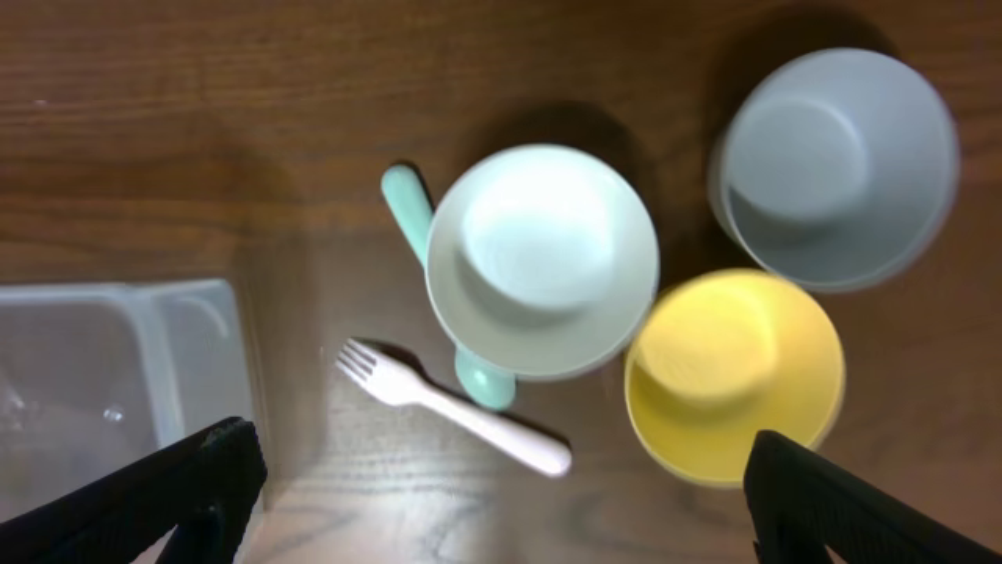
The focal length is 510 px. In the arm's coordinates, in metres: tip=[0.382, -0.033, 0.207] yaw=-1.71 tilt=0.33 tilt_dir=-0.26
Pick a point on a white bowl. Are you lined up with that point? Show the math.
White bowl: pixel (540, 273)
Spot straight below the gripper: (484, 304)
Offset right in the image ≈ 0.034 m
Offset up in the image ≈ 0.017 m
Image right, in the arm's axes = (cos(yaw), sin(yaw)) = (cos(-1.71), sin(-1.71)) = (-0.139, -0.990)
Image up, in the arm's axes = (-sin(yaw), cos(yaw)) = (0.990, -0.139)
Move = offset right * image right + offset up * image up = 0.034 * (-0.139, -0.990) + 0.017 * (0.990, -0.139) = (0.012, -0.036) m
Goal = tip + move = (0.382, -0.033) + (0.012, -0.036) = (0.394, -0.069) m
Length of the move = sqrt(0.012^2 + (-0.036)^2) = 0.038 m
Lined up (within 0.02 m)? 0.038 >= 0.02, so no
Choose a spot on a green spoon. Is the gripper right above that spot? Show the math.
Green spoon: pixel (489, 383)
Spot straight below the gripper: (484, 304)
Offset right in the image ≈ 0.003 m
Offset up in the image ≈ -0.049 m
Image right, in the arm's axes = (cos(yaw), sin(yaw)) = (cos(-1.71), sin(-1.71)) = (-0.139, -0.990)
Image up, in the arm's axes = (-sin(yaw), cos(yaw)) = (0.990, -0.139)
Move = offset right * image right + offset up * image up = 0.003 * (-0.139, -0.990) + (-0.049) * (0.990, -0.139) = (-0.049, 0.004) m
Goal = tip + move = (0.382, -0.033) + (-0.049, 0.004) = (0.333, -0.029) m
Length of the move = sqrt((-0.049)^2 + 0.004^2) = 0.049 m
Lined up (within 0.02 m)? 0.049 >= 0.02, so no
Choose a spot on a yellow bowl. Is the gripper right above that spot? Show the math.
Yellow bowl: pixel (736, 365)
Spot straight below the gripper: (484, 304)
Offset right in the image ≈ 0.156 m
Offset up in the image ≈ -0.040 m
Image right, in the arm's axes = (cos(yaw), sin(yaw)) = (cos(-1.71), sin(-1.71)) = (-0.139, -0.990)
Image up, in the arm's axes = (-sin(yaw), cos(yaw)) = (0.990, -0.139)
Move = offset right * image right + offset up * image up = 0.156 * (-0.139, -0.990) + (-0.040) * (0.990, -0.139) = (-0.061, -0.149) m
Goal = tip + move = (0.382, -0.033) + (-0.061, -0.149) = (0.321, -0.182) m
Length of the move = sqrt((-0.061)^2 + (-0.149)^2) = 0.161 m
Lined up (within 0.02 m)? 0.161 >= 0.02, so no
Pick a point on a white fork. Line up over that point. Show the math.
White fork: pixel (384, 376)
Spot straight below the gripper: (484, 304)
Offset right in the image ≈ -0.060 m
Offset up in the image ≈ -0.045 m
Image right, in the arm's axes = (cos(yaw), sin(yaw)) = (cos(-1.71), sin(-1.71)) = (-0.139, -0.990)
Image up, in the arm's axes = (-sin(yaw), cos(yaw)) = (0.990, -0.139)
Move = offset right * image right + offset up * image up = -0.060 * (-0.139, -0.990) + (-0.045) * (0.990, -0.139) = (-0.036, 0.066) m
Goal = tip + move = (0.382, -0.033) + (-0.036, 0.066) = (0.346, 0.033) m
Length of the move = sqrt((-0.036)^2 + 0.066^2) = 0.075 m
Lined up to begin with (within 0.02 m)? 0.075 >= 0.02, so no
